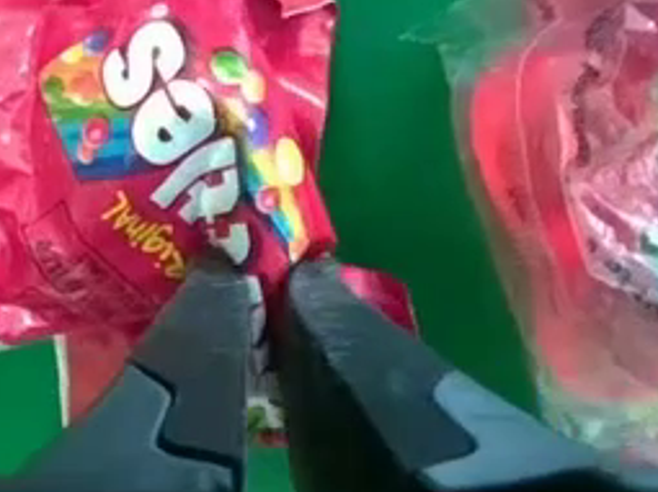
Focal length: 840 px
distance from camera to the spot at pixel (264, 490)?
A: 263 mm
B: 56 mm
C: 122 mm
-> C
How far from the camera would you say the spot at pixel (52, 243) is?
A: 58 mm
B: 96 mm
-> B
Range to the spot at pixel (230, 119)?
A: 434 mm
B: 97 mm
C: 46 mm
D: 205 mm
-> B
